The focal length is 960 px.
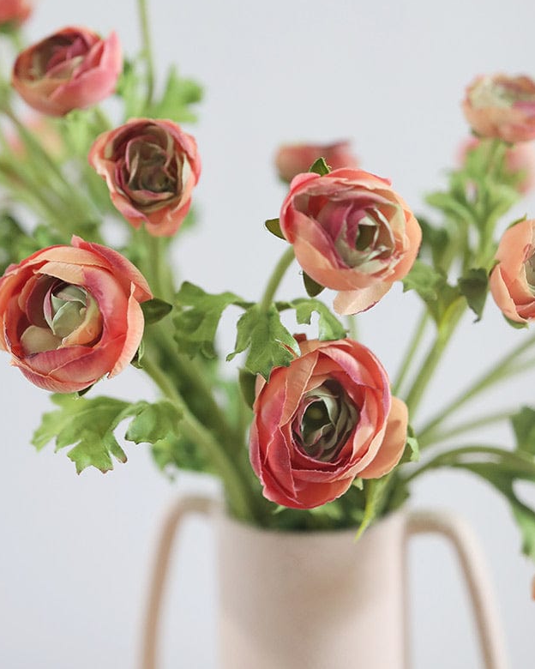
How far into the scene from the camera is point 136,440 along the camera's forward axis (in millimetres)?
429

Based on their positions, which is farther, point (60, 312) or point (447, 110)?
point (447, 110)

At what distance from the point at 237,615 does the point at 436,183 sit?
563 millimetres

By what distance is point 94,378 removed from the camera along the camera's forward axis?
367mm

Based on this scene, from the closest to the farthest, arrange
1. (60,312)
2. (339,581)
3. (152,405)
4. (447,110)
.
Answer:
(60,312) < (152,405) < (339,581) < (447,110)

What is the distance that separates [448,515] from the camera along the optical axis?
59cm

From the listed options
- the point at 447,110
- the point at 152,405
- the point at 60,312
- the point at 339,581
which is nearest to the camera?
the point at 60,312

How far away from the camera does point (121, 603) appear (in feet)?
3.77

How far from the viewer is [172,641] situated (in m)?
1.13

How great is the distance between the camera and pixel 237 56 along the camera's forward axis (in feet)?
3.27

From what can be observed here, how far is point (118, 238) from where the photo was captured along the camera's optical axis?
107 cm

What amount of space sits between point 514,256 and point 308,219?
105mm

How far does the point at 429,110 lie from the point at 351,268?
644 millimetres

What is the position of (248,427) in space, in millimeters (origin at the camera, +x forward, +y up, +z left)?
(578, -55, 12)

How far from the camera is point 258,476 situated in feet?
1.31

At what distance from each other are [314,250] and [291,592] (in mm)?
245

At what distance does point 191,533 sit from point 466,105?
719mm

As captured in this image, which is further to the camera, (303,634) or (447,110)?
(447,110)

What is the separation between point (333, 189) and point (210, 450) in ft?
0.69

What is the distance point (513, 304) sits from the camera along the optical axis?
42 centimetres

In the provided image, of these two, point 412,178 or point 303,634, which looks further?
point 412,178

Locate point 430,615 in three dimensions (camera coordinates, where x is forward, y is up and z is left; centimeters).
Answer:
(107, -30, -17)

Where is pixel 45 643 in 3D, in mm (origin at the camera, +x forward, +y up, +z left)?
(1172, -371, 268)
